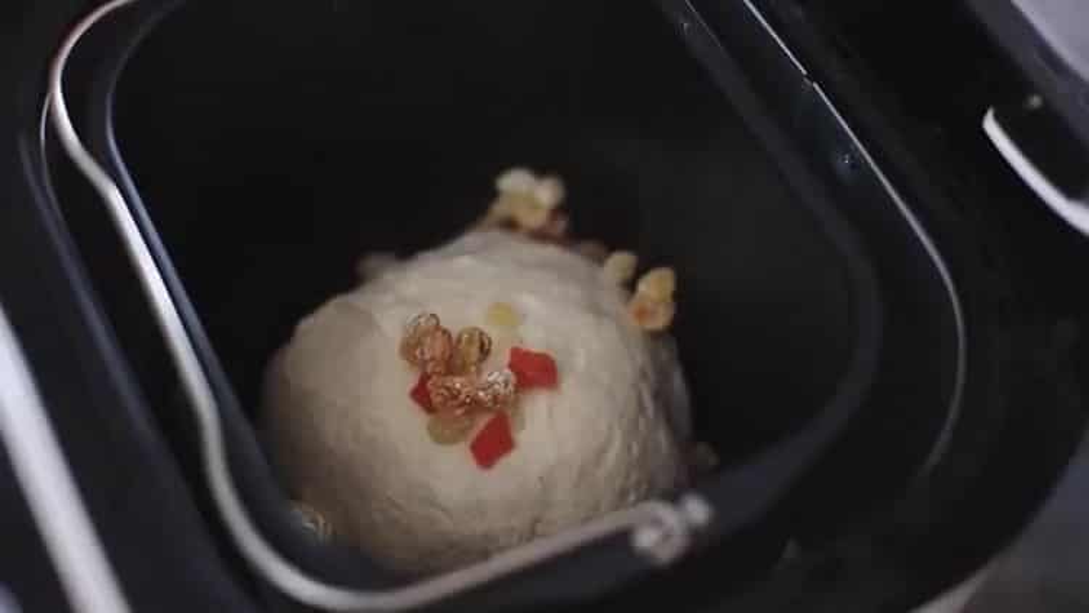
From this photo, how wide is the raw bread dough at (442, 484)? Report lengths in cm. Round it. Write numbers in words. Twelve centimetres.
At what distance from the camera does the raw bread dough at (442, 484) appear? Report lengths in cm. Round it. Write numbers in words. Fifty-six centimetres.
